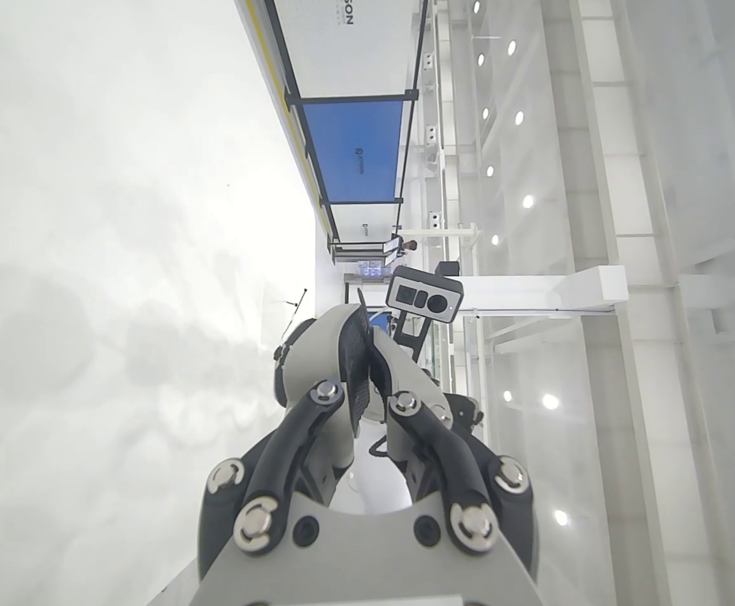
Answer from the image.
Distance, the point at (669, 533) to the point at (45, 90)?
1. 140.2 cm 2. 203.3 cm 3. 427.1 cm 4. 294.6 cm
3
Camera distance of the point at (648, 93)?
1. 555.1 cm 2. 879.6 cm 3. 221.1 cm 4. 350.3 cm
4
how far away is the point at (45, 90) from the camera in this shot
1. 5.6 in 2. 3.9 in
1
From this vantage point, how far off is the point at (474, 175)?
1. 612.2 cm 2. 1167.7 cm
1
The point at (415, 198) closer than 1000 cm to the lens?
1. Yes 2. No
1
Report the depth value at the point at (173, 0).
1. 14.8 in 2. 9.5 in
2
